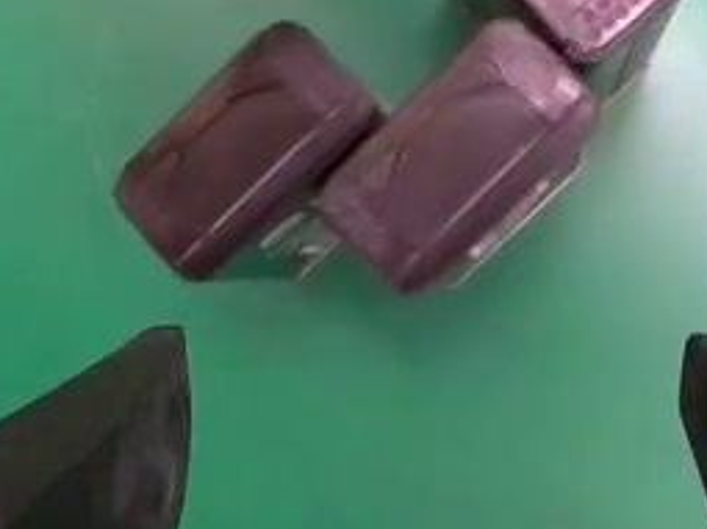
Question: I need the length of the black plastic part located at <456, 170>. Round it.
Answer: Maybe 0.06m.

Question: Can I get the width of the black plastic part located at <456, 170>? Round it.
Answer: About 0.03m, judging by the image.

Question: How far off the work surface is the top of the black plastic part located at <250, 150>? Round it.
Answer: Its top is 0.08m up.

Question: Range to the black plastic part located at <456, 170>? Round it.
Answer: 0.19m or so.

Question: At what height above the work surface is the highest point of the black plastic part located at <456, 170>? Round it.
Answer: It reaches 0.08m.

